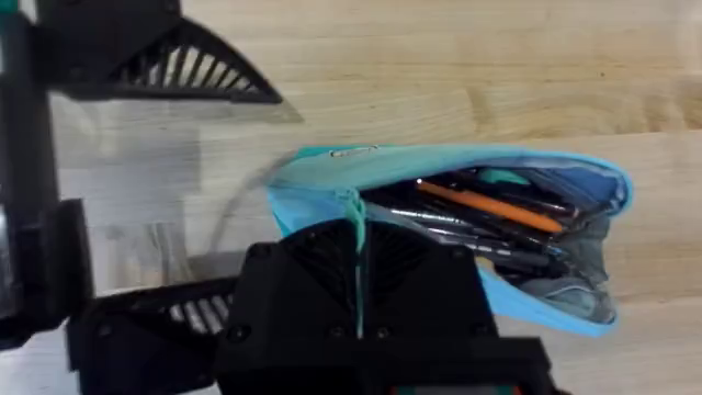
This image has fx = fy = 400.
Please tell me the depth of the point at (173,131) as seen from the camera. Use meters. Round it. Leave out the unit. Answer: 0.30
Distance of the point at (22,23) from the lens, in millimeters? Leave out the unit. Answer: 145
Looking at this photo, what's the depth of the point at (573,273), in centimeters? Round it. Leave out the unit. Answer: 28
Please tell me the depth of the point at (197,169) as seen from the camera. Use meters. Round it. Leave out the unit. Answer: 0.30
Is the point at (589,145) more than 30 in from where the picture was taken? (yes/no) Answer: No
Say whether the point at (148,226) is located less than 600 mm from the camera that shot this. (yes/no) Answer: Yes
